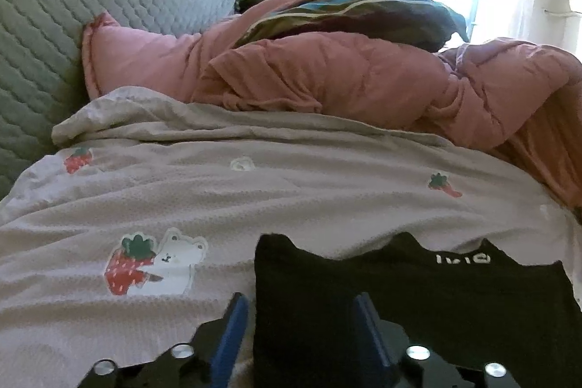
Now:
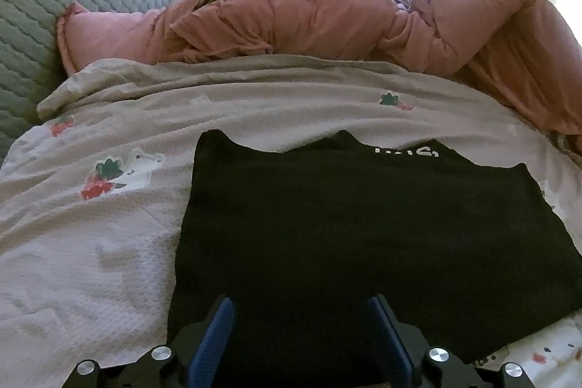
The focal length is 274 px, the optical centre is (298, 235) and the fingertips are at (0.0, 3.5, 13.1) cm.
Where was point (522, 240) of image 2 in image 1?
[557, 358]
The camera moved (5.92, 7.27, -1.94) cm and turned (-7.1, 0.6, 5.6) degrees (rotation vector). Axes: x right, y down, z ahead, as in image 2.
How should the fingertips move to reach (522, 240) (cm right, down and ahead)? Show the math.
In image 1: (557, 358)
Lens distortion: too large to triangulate
Estimated depth ≈ 18.9 cm
Right of the camera ≈ 20.7 cm
Down from the camera ≈ 0.5 cm
Offset = (right, down, depth) − fingertips = (20.7, 0.5, 18.9) − (0.0, 3.5, 13.1) = (20.7, -3.0, 5.8) cm
Is that point where the fingertips would close? no
